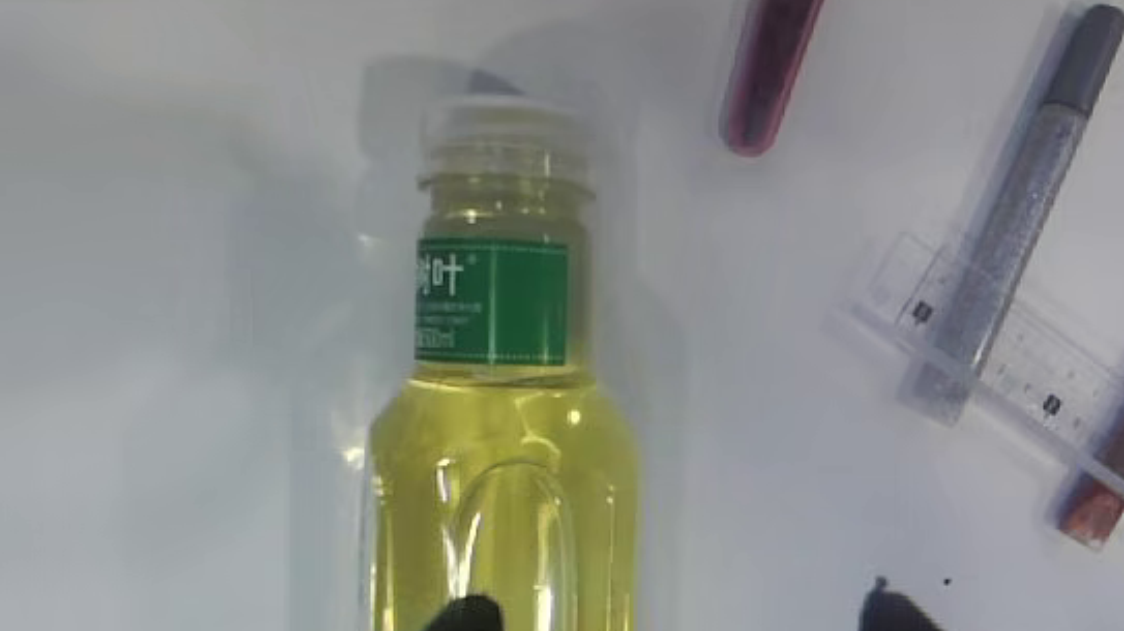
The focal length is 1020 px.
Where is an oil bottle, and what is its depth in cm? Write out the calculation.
Pixel: (499, 557)
Edge pixels: (369, 512), (636, 512)
Span in pixels = 636 - 369 = 267 px
Physical span: about 6.3 cm
Distance from the camera = focal length * physical span / span in pixels = 1020 * 6.3 / 267 = 24.1 cm
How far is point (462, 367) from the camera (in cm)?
22.0
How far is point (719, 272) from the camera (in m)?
0.283
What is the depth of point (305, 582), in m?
0.261
